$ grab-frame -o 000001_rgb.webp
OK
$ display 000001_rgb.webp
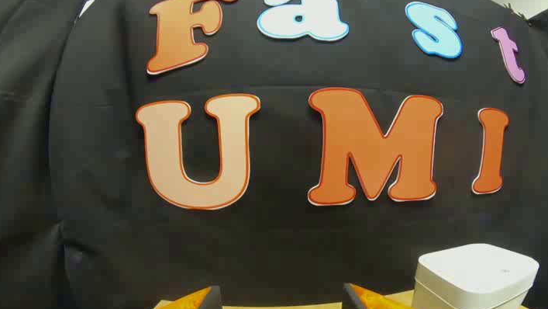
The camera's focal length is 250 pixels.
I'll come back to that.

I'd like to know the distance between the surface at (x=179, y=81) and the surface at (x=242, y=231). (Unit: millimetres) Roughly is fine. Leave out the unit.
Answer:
442
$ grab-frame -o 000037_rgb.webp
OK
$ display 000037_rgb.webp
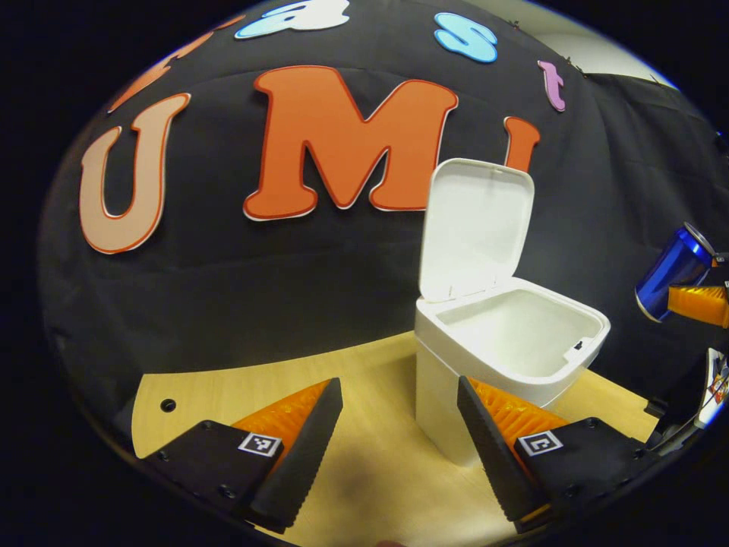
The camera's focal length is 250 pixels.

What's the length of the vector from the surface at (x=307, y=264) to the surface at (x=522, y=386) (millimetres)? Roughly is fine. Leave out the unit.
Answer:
392
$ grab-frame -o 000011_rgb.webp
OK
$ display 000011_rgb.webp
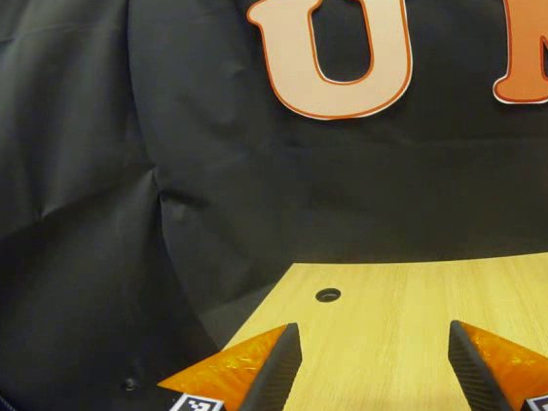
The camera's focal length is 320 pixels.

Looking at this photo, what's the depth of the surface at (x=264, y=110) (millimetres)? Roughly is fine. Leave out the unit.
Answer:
608
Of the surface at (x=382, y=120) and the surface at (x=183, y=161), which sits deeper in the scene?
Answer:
surface at (x=183, y=161)
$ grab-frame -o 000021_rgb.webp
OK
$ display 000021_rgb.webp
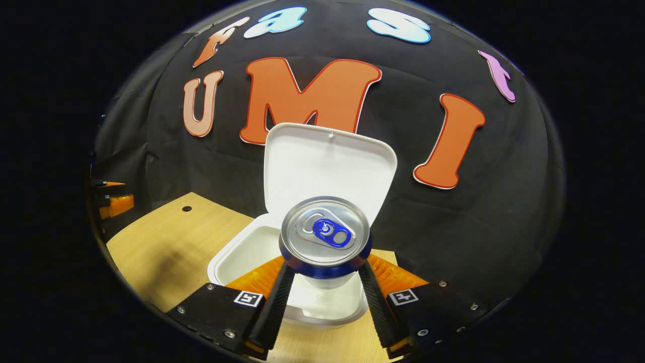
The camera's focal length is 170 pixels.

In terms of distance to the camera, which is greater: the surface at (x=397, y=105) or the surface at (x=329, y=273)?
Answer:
surface at (x=397, y=105)
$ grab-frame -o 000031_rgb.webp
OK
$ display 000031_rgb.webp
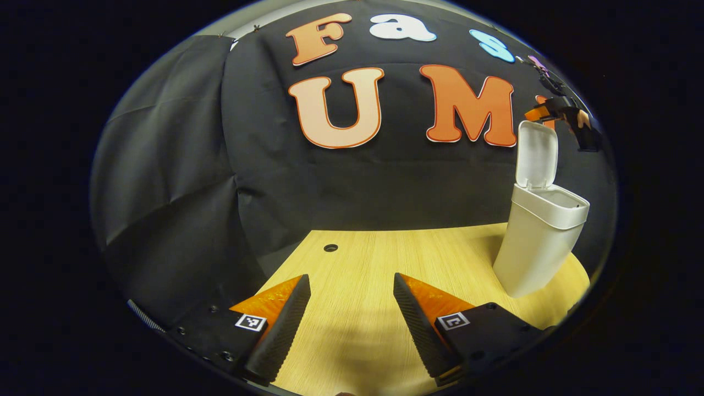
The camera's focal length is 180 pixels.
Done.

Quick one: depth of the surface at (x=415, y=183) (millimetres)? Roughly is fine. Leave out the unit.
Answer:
567
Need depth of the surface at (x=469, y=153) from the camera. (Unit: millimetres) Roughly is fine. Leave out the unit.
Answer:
471
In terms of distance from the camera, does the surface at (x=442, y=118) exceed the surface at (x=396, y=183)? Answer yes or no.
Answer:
no
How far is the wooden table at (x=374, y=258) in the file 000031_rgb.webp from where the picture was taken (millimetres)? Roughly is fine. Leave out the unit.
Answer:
536
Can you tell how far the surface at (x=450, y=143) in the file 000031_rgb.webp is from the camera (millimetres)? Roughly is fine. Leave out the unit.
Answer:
480
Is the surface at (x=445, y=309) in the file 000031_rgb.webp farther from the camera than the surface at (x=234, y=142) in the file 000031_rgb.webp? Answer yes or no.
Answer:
no
